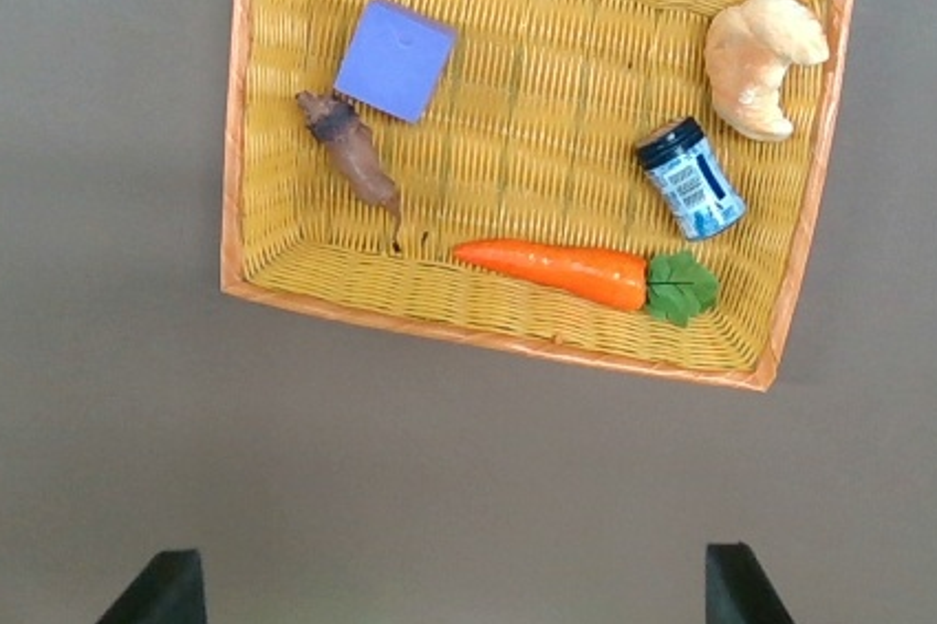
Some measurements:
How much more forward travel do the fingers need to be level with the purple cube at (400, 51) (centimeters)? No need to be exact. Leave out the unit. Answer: 40
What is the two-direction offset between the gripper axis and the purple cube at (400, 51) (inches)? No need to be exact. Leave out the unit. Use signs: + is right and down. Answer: [-2, -6]
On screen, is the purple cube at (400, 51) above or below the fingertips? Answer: above
